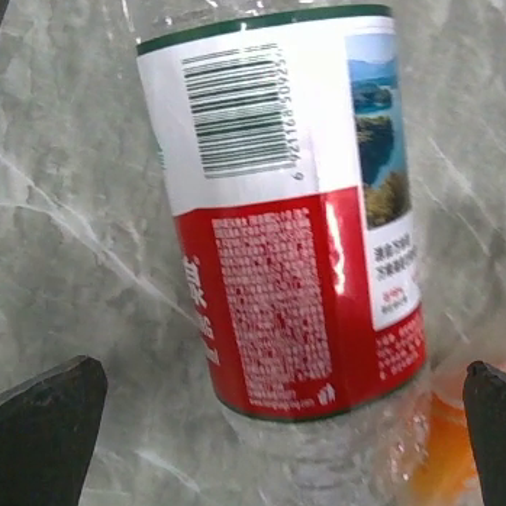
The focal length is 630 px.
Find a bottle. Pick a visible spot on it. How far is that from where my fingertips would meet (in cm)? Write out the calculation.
Where the fingertips would meet: pixel (281, 372), depth ≈ 14.9 cm
Bottle: pixel (260, 19), depth ≈ 12.6 cm
Ahead = object depth − fingertip depth = 12.6 − 14.9 = -2.3 cm
Right of the fingertips ≈ -0.3 cm
Down from the fingertips ≈ -7.4 cm
Distance = √(ahead² + right² + down²) = √((-2.3)² + (-0.3)² + (-7.4)²) = 7.8 cm
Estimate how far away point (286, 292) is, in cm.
14.2
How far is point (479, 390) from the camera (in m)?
0.136
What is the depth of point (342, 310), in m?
0.145
